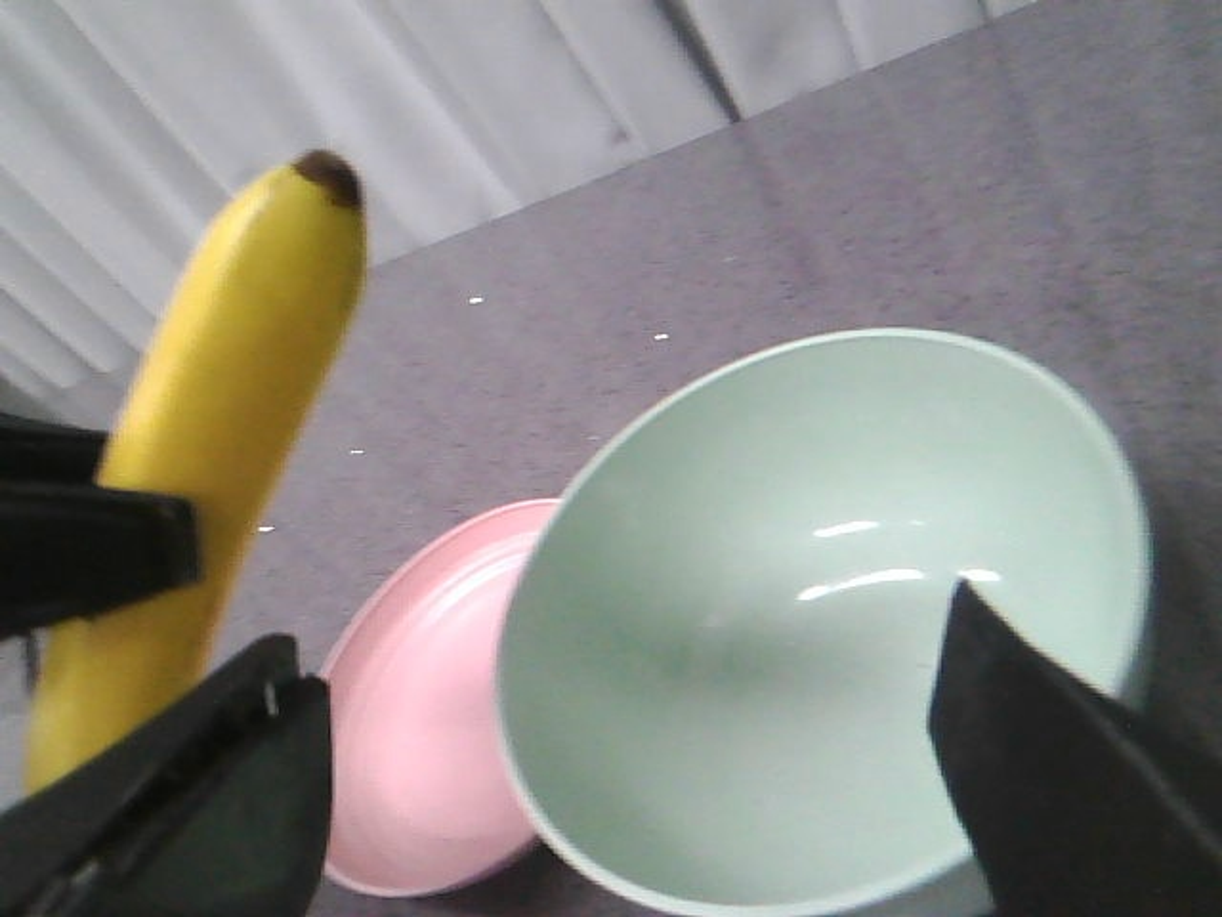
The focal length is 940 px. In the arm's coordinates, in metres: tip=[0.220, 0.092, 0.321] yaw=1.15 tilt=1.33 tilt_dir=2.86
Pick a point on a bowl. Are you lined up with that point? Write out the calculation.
Bowl: at (722, 639)
Spot straight below the gripper: below the image
Error right in the image ≈ -0.062 m
Error up in the image ≈ 0.172 m
Image right, in the arm's axes = (cos(yaw), sin(yaw)) = (cos(1.15), sin(1.15)) = (0.408, 0.913)
Image up, in the arm's axes = (-sin(yaw), cos(yaw)) = (-0.913, 0.408)
Move = error right × image right + error up × image up = -0.062 × (0.408, 0.913) + 0.172 × (-0.913, 0.408) = (-0.182, 0.014) m
Target = tip + move = (0.220, 0.092) + (-0.182, 0.014) = (0.038, 0.106) m
Length of the move = √((-0.182)² + 0.014²) = 0.183 m
Lined up (within 0.02 m)? 0.183 ≥ 0.02, so no
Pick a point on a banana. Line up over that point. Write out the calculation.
Banana: at (249, 339)
Spot straight below the gripper: below the image
Error right in the image ≈ -0.053 m
Error up in the image ≈ 0.074 m
Image right, in the arm's axes = (cos(yaw), sin(yaw)) = (cos(1.15), sin(1.15)) = (0.408, 0.913)
Image up, in the arm's axes = (-sin(yaw), cos(yaw)) = (-0.913, 0.408)
Move = error right × image right + error up × image up = -0.053 × (0.408, 0.913) + 0.074 × (-0.913, 0.408) = (-0.089, -0.018) m
Target = tip + move = (0.220, 0.092) + (-0.089, -0.018) = (0.131, 0.074) m
Length of the move = √((-0.089)² + (-0.018)²) = 0.091 m
Lined up before the move (within 0.02 m)? 0.091 ≥ 0.02, so no
